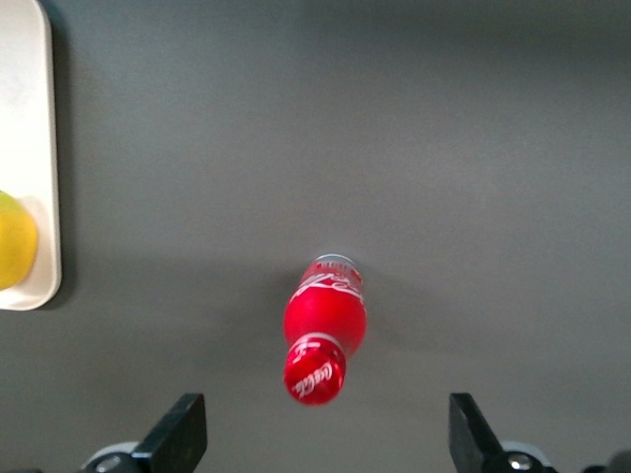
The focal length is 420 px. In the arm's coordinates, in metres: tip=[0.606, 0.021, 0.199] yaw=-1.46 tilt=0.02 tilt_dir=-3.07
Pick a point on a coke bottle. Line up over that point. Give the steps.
Coke bottle: pixel (324, 318)
Spot straight below the gripper: (326, 371)
Offset right in the picture ≈ -0.004 m
Offset up in the picture ≈ 0.011 m
Picture right, in the arm's axes = (cos(yaw), sin(yaw)) = (cos(-1.46), sin(-1.46)) = (0.111, -0.994)
Picture up, in the arm's axes = (-sin(yaw), cos(yaw)) = (0.994, 0.111)
Move = offset right · picture right + offset up · picture up = -0.004 · (0.111, -0.994) + 0.011 · (0.994, 0.111) = (0.010, 0.005) m
New position = tip + move = (0.606, 0.021) + (0.010, 0.005) = (0.616, 0.026) m
Length of the move = √(0.010² + 0.005²) = 0.011 m
Lined up already (within 0.02 m)? 0.011 < 0.02, so yes
